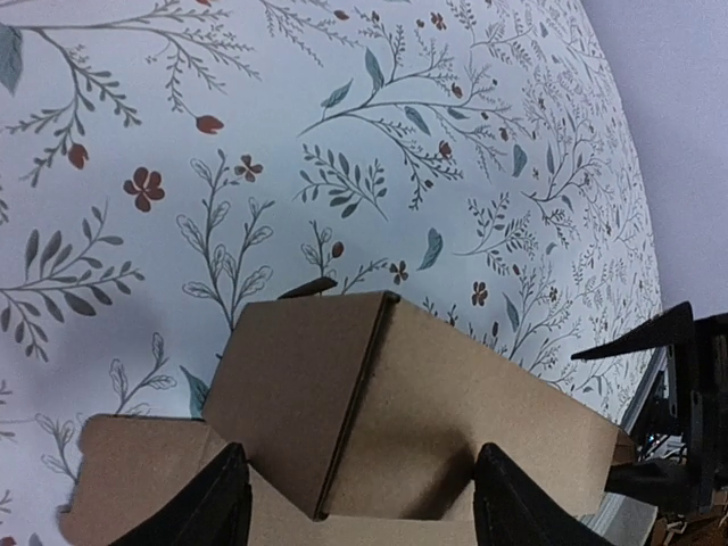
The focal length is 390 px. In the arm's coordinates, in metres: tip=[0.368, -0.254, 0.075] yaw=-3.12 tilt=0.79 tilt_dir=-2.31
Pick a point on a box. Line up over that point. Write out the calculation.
Box: pixel (362, 406)
Where the gripper would land: (362, 467)
Error right in the image ≈ -0.010 m
Error up in the image ≈ 0.021 m
Image right, in the arm's axes = (cos(yaw), sin(yaw)) = (cos(-3.12), sin(-3.12)) = (-1.000, -0.022)
Image up, in the arm's axes = (-sin(yaw), cos(yaw)) = (0.022, -1.000)
Move = error right × image right + error up × image up = -0.010 × (-1.000, -0.022) + 0.021 × (0.022, -1.000) = (0.010, -0.021) m
Target = tip + move = (0.368, -0.254) + (0.010, -0.021) = (0.378, -0.275) m
Length of the move = √(0.010² + (-0.021)²) = 0.023 m
Lined up before moving (within 0.02 m)? 0.023 ≥ 0.02, so no
